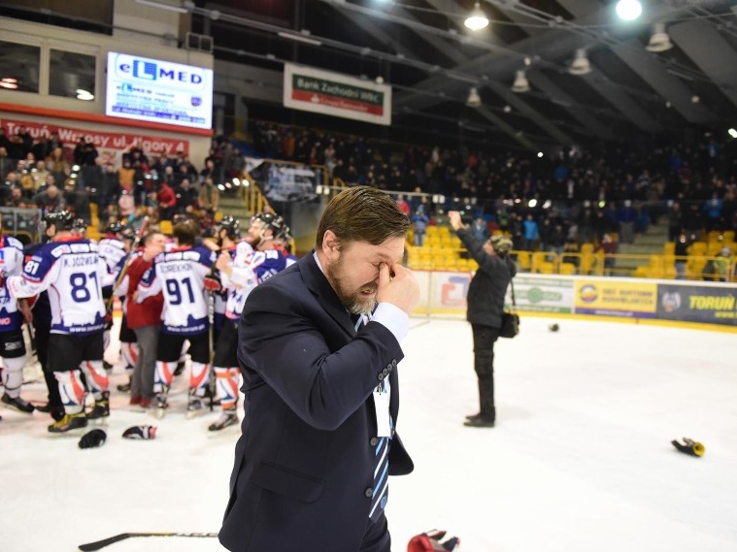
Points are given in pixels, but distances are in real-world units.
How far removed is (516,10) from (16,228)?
1080cm

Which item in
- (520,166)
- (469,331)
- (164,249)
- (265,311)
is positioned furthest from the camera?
(520,166)

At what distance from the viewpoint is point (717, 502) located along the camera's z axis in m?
3.66

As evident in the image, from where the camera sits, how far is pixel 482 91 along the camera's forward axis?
2237cm

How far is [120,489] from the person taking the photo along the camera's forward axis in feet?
12.0

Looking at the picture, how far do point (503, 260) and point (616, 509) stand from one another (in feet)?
7.77

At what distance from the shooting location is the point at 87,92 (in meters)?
15.2

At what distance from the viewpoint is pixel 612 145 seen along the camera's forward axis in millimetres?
22787

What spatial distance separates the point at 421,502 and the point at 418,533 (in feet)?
1.41

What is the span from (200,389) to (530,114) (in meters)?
20.8

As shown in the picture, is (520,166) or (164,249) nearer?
(164,249)

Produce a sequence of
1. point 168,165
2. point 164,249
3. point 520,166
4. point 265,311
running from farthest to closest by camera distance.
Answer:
point 520,166
point 168,165
point 164,249
point 265,311

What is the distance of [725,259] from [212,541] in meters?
12.3

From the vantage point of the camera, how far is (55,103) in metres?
14.8

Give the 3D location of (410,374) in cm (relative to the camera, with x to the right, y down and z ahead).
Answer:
(54, 128, 719)

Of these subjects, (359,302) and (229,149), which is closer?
(359,302)

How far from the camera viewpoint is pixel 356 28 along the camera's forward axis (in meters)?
20.4

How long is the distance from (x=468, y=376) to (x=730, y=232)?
10.5m

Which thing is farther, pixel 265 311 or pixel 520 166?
pixel 520 166

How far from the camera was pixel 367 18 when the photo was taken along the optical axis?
18.7m

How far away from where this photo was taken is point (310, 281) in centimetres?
128

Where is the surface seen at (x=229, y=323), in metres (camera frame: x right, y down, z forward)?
(-1.25, 0.43, 5.07)

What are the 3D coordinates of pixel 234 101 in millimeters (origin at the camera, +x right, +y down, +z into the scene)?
(-4974, -6492, 20854)
